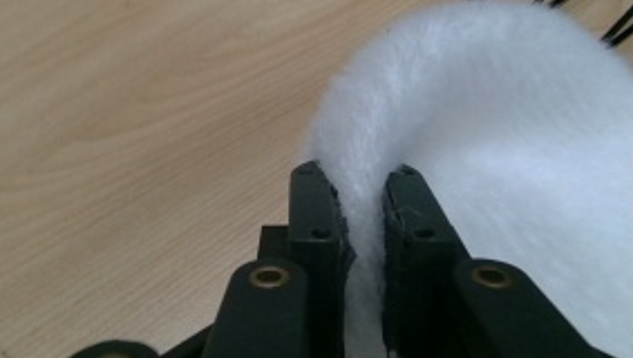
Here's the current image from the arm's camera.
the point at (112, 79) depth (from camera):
20.9 cm
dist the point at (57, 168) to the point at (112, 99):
3.7 cm
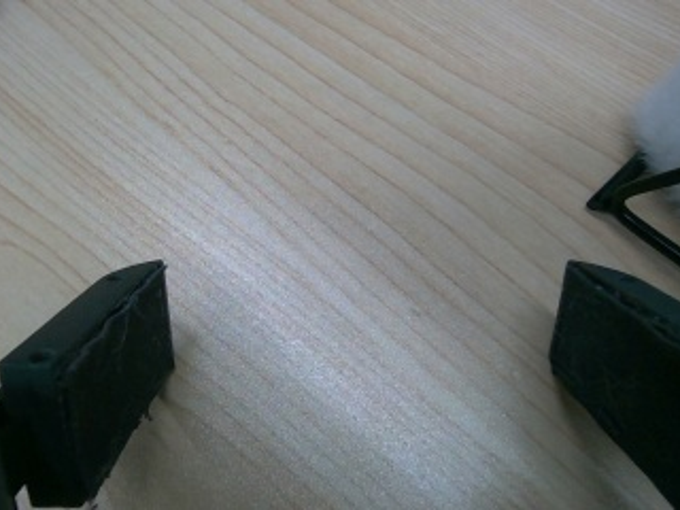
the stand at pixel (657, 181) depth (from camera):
10.5 cm
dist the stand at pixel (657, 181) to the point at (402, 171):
5.8 cm
